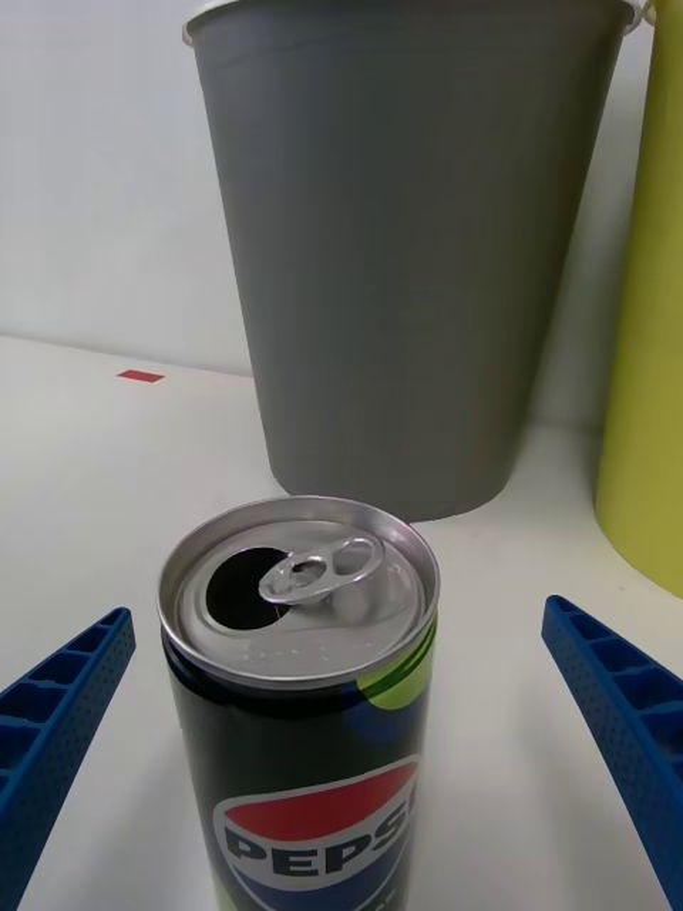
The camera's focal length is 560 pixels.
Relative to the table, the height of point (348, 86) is 20cm.
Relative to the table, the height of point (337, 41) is 21cm.
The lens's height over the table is 17cm.
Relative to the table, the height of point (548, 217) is 15cm.
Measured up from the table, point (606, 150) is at 18cm.
